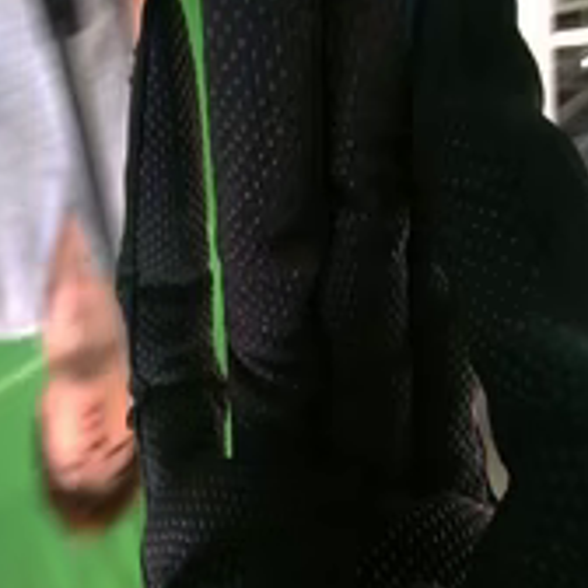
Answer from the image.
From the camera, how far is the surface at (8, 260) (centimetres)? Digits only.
59.5

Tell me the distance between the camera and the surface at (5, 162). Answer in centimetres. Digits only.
56.9

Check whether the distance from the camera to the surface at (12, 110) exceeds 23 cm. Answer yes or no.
Yes.

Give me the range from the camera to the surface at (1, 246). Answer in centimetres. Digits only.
58.8

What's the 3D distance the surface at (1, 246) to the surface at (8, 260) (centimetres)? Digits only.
1.4

